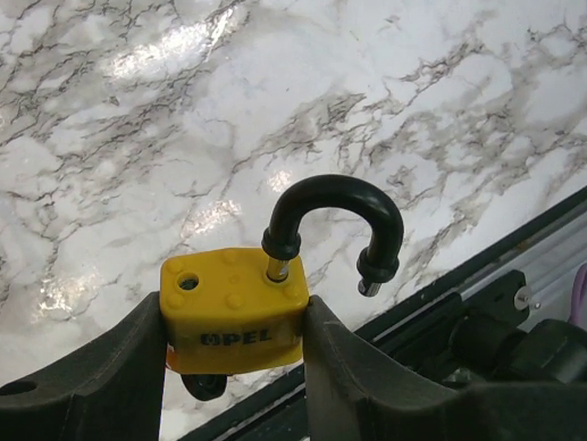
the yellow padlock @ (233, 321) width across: 41 mm.
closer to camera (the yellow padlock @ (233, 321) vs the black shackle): The black shackle.
